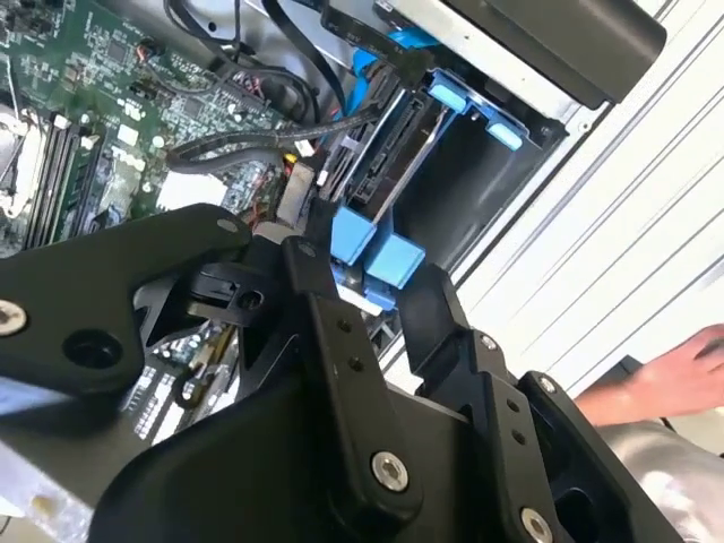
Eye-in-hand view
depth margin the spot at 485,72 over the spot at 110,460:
4 in
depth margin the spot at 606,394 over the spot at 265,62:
9 in
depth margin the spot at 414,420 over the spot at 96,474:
1 in
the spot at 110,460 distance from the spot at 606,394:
24 in
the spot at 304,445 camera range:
3 in
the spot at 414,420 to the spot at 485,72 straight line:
6 in
